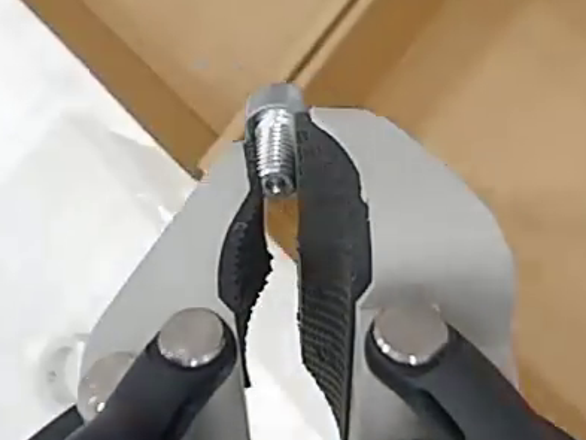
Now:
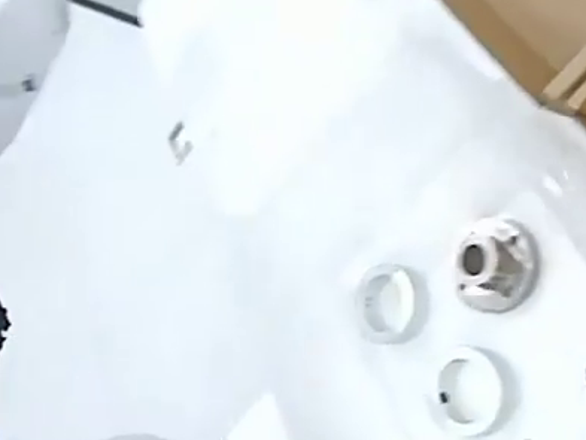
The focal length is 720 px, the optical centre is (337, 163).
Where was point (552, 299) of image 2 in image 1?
hidden
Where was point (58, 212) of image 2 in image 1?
out of view
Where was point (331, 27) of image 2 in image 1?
out of view
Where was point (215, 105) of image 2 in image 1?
out of view
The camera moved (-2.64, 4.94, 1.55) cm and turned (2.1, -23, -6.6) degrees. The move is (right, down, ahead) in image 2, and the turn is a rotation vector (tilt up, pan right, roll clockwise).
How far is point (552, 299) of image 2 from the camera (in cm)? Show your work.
In image 1: hidden, so can't triangulate
Depth ≈ 39.3 cm
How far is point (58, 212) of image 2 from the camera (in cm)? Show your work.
In image 1: out of view, so can't triangulate
Depth ≈ 286.7 cm
